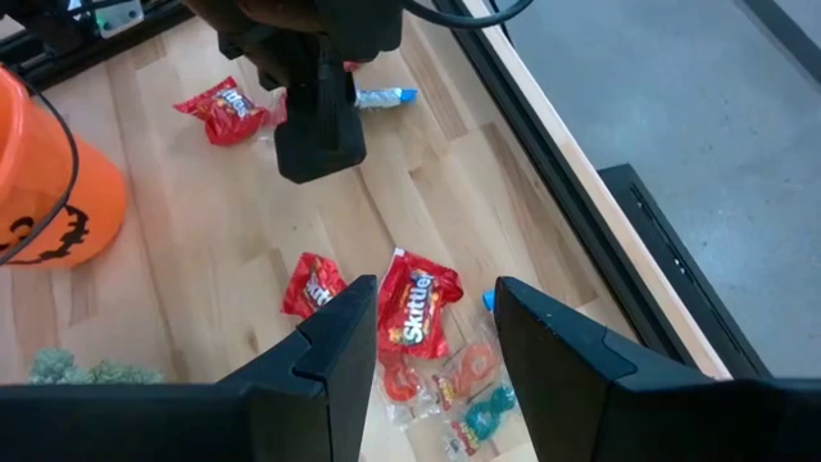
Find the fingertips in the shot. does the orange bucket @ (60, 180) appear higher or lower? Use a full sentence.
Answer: In the shot, the orange bucket @ (60, 180) appears higher than the fingertips.
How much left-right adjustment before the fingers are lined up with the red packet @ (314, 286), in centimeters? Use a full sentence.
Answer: In the left-right direction, the red packet @ (314, 286) is displaced from the claw by 8.3 cm left.
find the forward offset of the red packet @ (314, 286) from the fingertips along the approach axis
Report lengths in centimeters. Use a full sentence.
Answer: Only counting the approach direction, the red packet @ (314, 286) is forward of the fingertip plane by 19.1 cm.
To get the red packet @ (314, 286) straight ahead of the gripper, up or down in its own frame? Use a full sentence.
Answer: To aim directly at the red packet @ (314, 286), the end effector must shift, in its own frame, down.
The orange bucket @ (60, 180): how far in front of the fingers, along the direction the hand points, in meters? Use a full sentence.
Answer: The fingertips would draw level with the orange bucket @ (60, 180) after a forward move of 0.206 m.
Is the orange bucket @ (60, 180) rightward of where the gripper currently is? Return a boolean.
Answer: false
